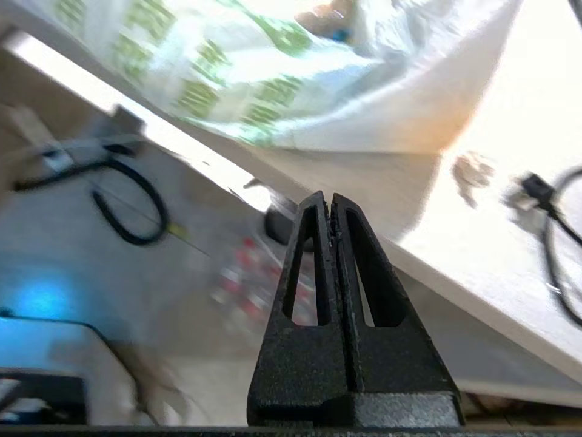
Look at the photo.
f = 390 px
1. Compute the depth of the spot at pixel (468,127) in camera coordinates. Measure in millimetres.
417 millimetres
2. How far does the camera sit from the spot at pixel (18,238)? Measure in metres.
1.018 metres
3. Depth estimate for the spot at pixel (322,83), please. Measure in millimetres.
273 millimetres
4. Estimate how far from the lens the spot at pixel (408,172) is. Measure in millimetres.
381 millimetres
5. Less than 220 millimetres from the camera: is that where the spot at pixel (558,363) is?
nope
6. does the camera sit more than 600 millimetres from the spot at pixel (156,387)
yep
